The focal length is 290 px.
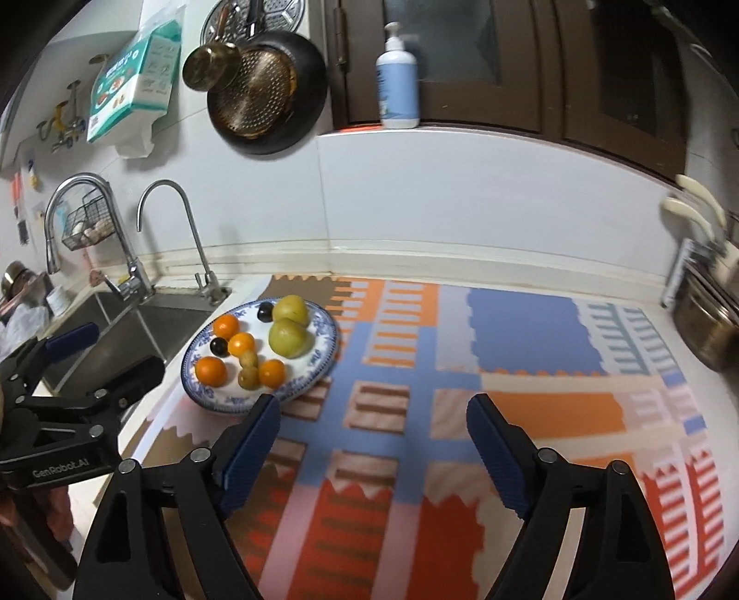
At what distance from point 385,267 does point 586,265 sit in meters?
0.37

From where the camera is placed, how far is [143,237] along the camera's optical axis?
1.831ft

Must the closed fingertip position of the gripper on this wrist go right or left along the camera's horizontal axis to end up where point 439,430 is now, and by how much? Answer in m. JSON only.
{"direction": "right", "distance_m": 0.062}

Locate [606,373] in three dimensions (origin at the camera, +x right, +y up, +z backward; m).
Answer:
(0.304, -0.073, -0.276)

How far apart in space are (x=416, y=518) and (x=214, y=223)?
1.981ft

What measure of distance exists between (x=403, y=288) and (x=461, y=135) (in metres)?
0.26

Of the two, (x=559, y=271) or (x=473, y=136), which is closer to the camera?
(x=473, y=136)

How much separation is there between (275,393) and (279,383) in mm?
13

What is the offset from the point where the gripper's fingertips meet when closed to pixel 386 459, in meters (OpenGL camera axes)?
(0.010, -0.090, -0.103)

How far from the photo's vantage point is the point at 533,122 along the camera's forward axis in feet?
1.11

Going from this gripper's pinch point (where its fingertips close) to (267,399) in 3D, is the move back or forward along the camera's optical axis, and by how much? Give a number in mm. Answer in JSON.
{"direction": "back", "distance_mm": 24}

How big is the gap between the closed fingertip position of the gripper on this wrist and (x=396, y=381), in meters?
0.18

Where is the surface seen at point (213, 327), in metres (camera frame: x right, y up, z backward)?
(-0.230, -0.013, -0.361)

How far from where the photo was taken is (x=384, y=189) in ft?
1.36

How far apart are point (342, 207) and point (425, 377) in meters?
0.31

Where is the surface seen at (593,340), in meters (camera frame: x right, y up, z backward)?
(0.321, -0.034, -0.326)

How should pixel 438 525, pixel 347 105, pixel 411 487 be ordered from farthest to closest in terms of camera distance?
pixel 347 105
pixel 411 487
pixel 438 525

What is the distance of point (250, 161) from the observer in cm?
41.2

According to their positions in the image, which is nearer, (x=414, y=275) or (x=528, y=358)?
(x=528, y=358)

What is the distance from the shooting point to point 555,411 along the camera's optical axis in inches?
9.81

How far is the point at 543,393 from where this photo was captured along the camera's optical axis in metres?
0.27

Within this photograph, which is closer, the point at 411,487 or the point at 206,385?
the point at 411,487

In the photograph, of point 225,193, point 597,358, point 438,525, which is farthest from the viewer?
point 225,193

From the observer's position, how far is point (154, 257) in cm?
58.7

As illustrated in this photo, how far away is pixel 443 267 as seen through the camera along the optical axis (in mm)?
463

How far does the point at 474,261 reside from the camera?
17.44 inches

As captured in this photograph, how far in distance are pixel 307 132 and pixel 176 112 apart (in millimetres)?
315
